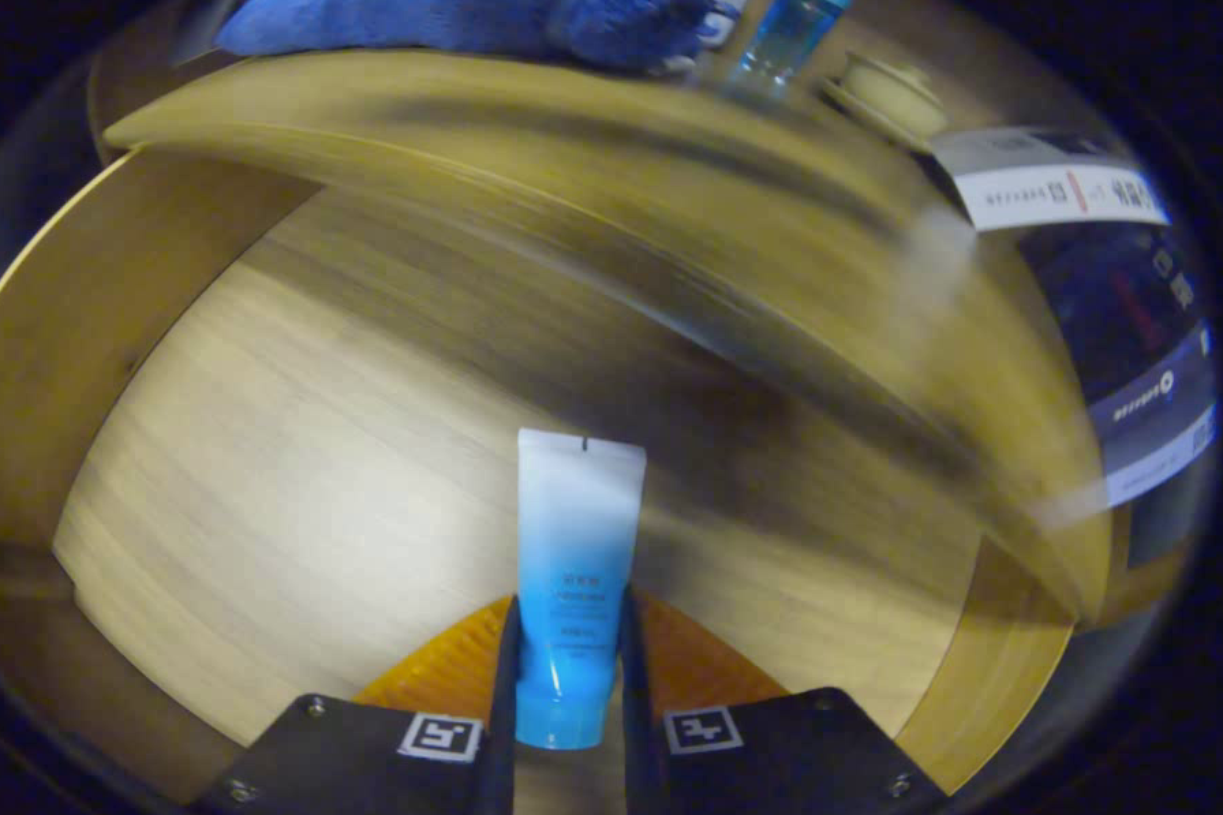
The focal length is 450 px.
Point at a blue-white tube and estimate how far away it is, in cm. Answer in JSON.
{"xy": [569, 604], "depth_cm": 12.2}
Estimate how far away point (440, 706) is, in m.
0.07
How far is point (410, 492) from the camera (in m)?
0.15
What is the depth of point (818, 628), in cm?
16.3
